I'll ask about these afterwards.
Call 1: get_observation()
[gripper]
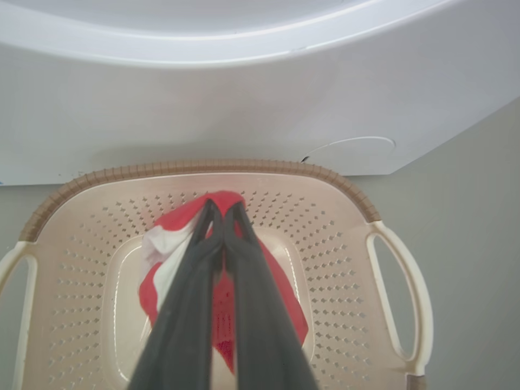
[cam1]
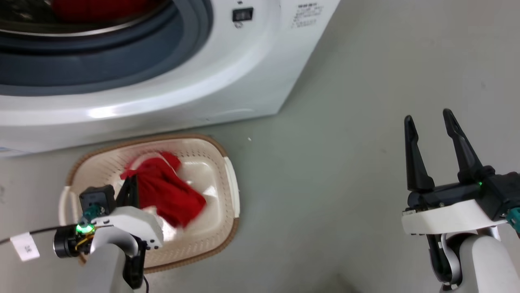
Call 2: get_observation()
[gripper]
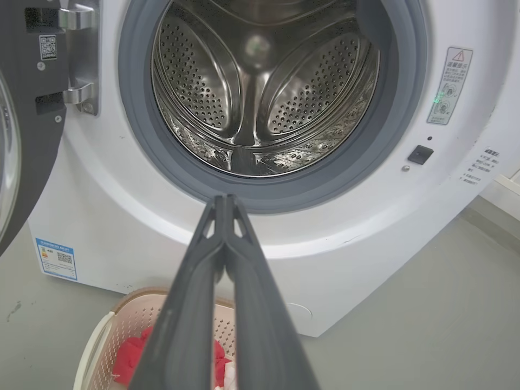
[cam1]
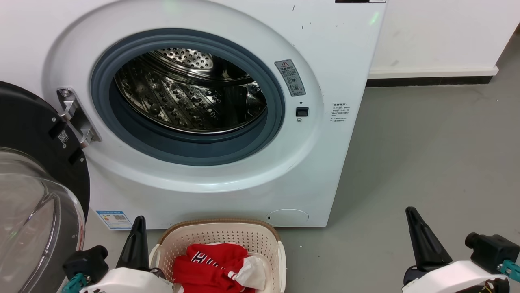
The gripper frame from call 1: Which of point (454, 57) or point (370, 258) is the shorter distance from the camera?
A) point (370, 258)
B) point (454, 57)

B

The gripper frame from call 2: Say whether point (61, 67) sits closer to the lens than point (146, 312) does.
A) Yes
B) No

A

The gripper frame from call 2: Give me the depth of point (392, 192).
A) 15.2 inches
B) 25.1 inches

A

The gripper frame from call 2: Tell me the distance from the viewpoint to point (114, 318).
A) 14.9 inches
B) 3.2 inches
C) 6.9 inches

A

